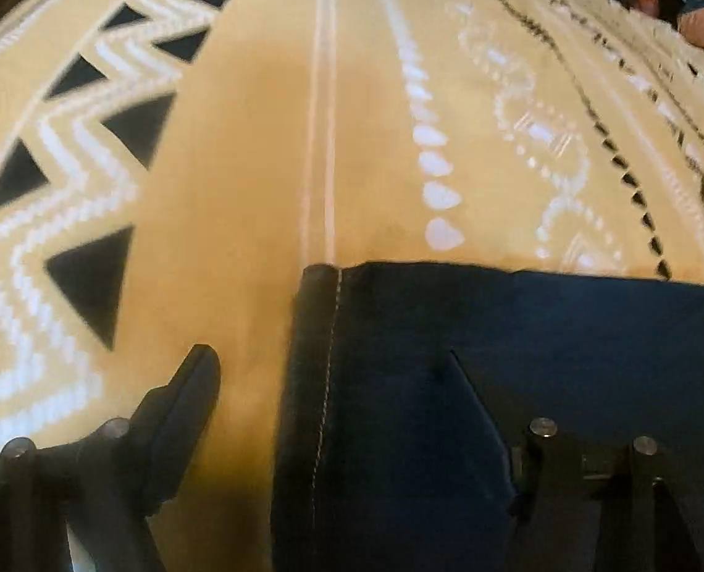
The depth of the point at x=230, y=524 is 9.7 cm.
Of the point at x=374, y=493 and the point at x=631, y=328, the camera is farther from the point at x=631, y=328.
The distance from the point at x=262, y=462 to the point at x=631, y=328 is 16.9 cm.
Looking through the camera, the point at x=262, y=462 is about 10.5 cm away.
From the point at x=118, y=375 to the point at x=230, y=524 it is 5.9 cm.
Relative to the camera, the point at x=572, y=92 sits at a depth of 26.2 cm.
From the lens, the point at x=452, y=207 is about 16.4 cm away.
